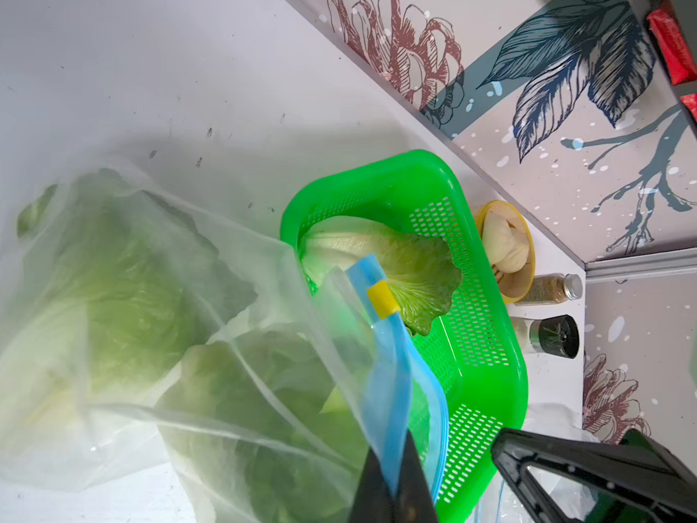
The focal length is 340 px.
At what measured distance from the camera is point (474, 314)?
484 millimetres

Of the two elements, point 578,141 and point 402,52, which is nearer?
point 402,52

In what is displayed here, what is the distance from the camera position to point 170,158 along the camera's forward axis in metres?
0.36

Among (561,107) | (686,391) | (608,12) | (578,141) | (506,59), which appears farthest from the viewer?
(686,391)

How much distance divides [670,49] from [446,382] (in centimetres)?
44.7

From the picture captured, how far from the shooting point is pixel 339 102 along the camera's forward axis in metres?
0.48

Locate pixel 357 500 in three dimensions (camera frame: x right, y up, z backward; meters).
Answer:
(0.002, -0.046, -0.071)

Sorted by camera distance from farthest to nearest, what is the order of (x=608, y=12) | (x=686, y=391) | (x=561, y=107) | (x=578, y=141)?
(x=686, y=391) > (x=578, y=141) > (x=561, y=107) > (x=608, y=12)

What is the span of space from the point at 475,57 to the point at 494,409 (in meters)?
0.49

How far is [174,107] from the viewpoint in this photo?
36.8 centimetres

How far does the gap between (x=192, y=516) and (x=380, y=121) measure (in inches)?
19.48

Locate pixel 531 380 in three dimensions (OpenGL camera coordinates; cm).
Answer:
(36.0, -21.7, -62.9)

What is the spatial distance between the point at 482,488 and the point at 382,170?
0.36 meters

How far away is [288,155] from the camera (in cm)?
42.7

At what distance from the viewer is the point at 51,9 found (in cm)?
32.7

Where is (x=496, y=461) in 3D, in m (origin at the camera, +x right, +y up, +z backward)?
(0.074, -0.092, -0.161)

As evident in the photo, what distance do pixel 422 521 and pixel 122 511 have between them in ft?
1.13

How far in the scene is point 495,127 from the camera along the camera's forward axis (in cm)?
59.4

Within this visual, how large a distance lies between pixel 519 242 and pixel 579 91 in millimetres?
241

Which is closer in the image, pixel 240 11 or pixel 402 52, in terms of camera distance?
pixel 240 11

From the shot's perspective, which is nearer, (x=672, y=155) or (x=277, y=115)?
(x=277, y=115)

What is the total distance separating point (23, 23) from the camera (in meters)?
0.32

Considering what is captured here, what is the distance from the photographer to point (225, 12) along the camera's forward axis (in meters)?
0.41
